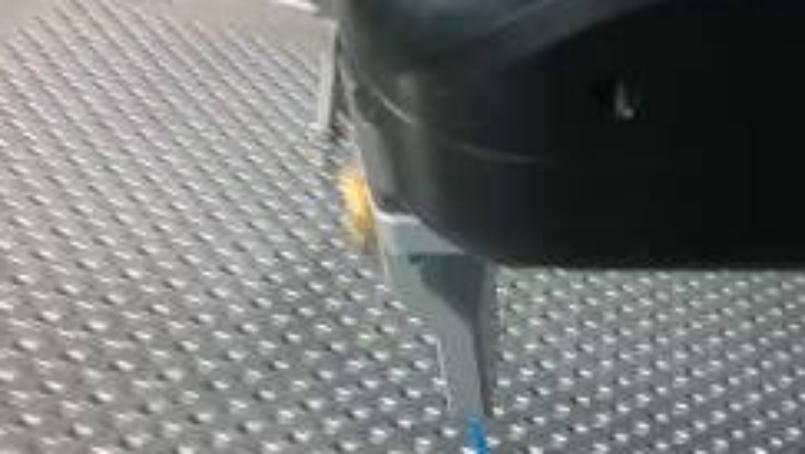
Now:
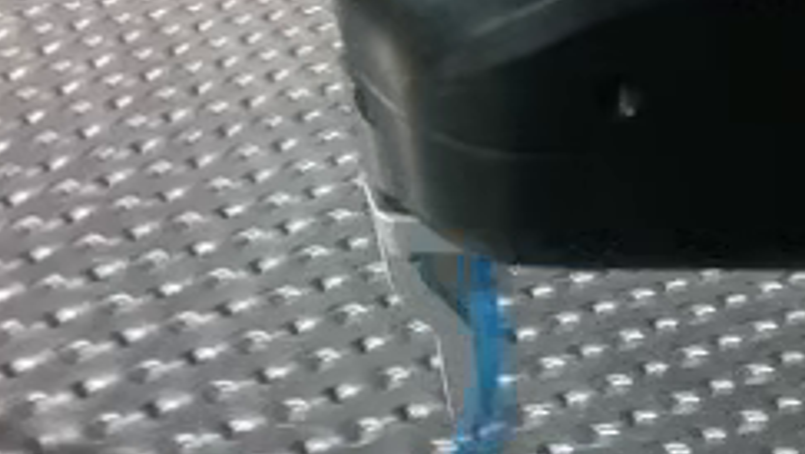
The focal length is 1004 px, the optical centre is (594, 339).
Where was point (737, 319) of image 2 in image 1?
out of view
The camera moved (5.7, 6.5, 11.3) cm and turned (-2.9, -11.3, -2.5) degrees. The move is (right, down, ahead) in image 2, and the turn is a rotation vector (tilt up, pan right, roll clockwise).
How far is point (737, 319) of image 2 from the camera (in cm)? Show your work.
Same point in image 1: out of view, so can't triangulate
Estimated depth ≈ 32.0 cm
